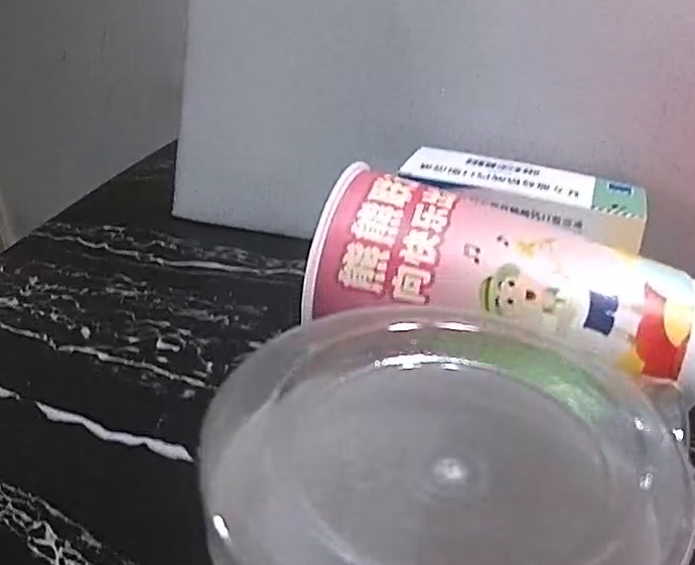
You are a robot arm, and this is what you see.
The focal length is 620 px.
The spot at (288,87) sits 356 mm from the camera.
The spot at (76,193) sits 788 mm from the camera.
From where the picture was taken, the spot at (442,258) is about 231 mm away.
